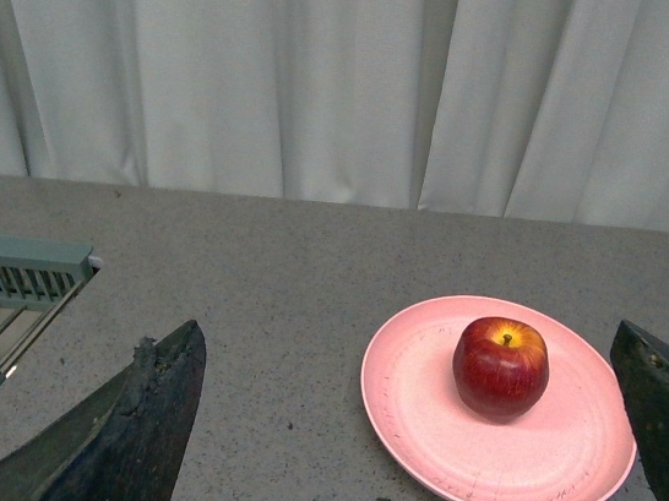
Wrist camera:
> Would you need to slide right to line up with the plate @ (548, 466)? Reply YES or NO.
YES
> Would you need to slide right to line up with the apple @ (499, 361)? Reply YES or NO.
YES
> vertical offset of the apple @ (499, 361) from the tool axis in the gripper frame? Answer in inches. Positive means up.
-7.8
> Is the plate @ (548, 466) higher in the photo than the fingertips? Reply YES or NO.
NO
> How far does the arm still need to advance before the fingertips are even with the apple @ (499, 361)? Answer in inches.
8.0
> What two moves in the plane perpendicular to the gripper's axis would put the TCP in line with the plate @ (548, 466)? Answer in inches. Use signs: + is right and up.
[5.5, -10.7]
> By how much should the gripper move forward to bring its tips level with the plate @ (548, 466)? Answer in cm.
16.4
